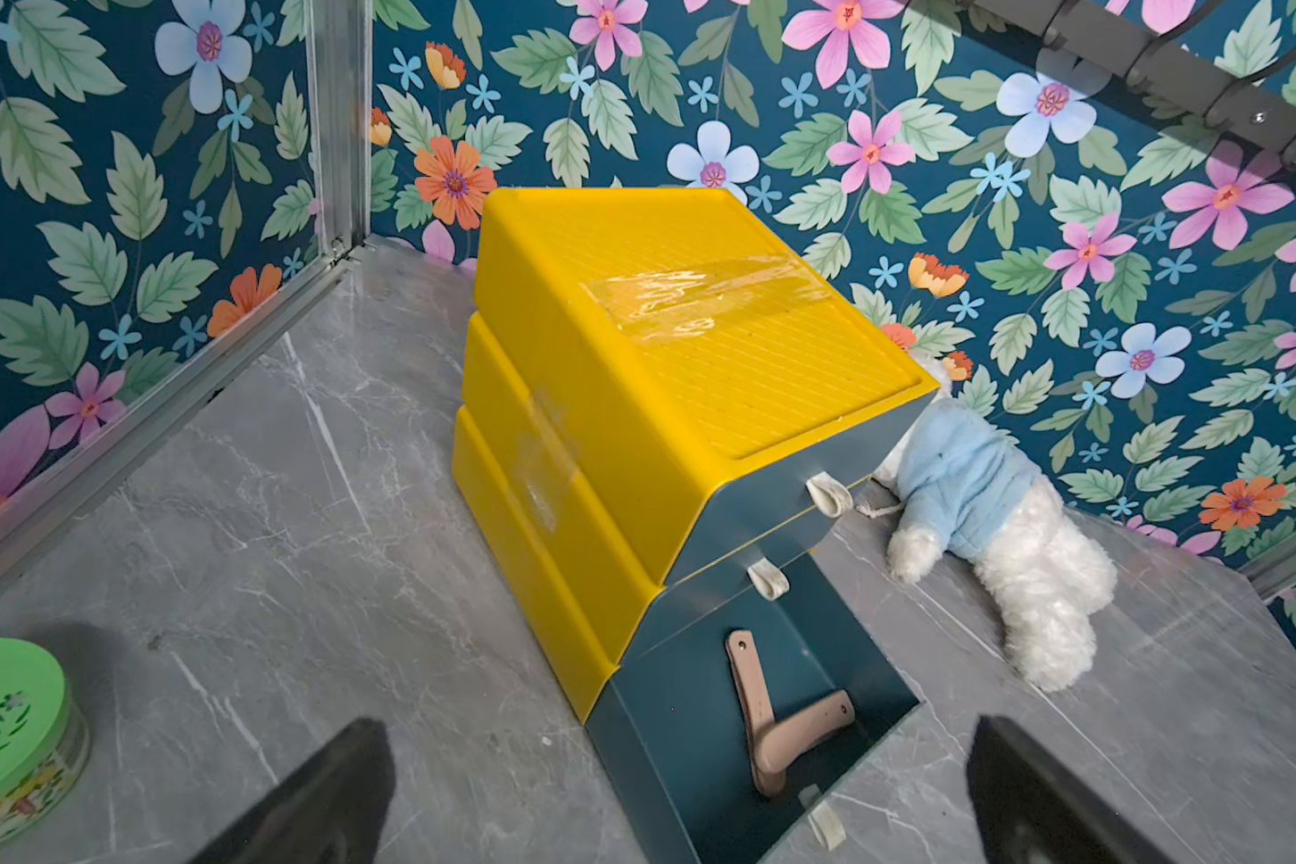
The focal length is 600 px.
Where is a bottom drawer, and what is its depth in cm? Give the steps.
Location: (663, 723)
Opposite edges: (627, 813), (866, 634)
Apparent size = sqrt((866 - 627)^2 + (813 - 634)^2) = 299 px
Real size: about 19.5 cm
Depth = focal length * real size / apparent size = 600 * 19.5 / 299 = 39.1 cm
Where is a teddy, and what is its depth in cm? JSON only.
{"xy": [984, 507], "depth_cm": 53.8}
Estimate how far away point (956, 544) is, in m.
0.56
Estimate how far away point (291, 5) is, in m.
0.49
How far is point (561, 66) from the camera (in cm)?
53.7
